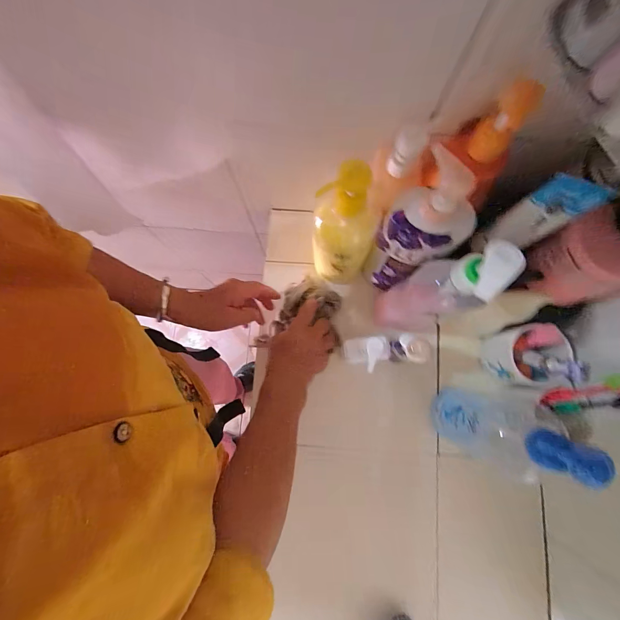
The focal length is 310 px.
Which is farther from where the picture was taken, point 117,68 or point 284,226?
point 284,226

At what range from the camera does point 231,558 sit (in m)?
0.247

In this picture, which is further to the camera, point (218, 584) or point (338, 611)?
point (338, 611)

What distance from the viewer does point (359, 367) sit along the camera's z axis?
0.569m

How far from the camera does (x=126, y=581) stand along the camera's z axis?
166 mm

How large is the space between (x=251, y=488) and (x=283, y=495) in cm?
3.6

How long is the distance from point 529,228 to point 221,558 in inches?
17.35

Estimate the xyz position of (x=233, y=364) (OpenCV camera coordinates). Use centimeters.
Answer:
(-30.1, 21.2, 122.6)

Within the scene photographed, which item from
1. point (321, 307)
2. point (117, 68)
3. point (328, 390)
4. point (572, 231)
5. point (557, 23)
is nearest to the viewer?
point (557, 23)

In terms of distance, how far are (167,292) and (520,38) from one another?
428 millimetres

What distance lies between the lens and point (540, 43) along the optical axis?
0.243 meters

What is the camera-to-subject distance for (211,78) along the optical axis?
0.265m

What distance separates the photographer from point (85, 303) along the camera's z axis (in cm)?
24.9

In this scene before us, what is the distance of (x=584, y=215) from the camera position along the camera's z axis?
327 millimetres

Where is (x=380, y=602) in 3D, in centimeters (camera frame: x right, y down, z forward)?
(11.5, 48.0, 51.5)

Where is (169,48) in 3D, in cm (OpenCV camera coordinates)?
(-10.5, -19.7, 23.6)

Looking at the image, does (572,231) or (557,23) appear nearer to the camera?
(557,23)

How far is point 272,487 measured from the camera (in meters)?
0.348

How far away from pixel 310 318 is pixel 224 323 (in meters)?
0.123

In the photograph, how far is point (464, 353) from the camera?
0.513 m

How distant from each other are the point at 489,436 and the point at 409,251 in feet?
0.952

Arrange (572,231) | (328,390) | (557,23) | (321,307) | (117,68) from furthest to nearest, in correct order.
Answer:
(328,390)
(321,307)
(572,231)
(117,68)
(557,23)

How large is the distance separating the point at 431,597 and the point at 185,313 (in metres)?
0.600
